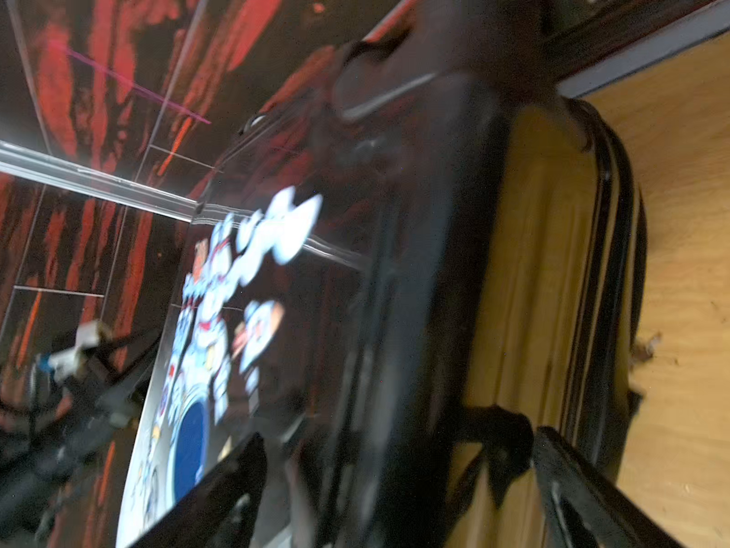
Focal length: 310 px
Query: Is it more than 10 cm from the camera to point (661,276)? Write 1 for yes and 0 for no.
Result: 1
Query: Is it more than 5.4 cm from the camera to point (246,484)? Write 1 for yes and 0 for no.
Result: 1
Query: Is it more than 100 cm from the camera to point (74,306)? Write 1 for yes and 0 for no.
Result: 0
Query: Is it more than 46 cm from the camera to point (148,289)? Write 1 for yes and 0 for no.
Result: 1
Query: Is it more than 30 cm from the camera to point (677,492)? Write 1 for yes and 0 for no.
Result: 0
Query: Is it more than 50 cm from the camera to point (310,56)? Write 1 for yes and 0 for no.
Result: 0
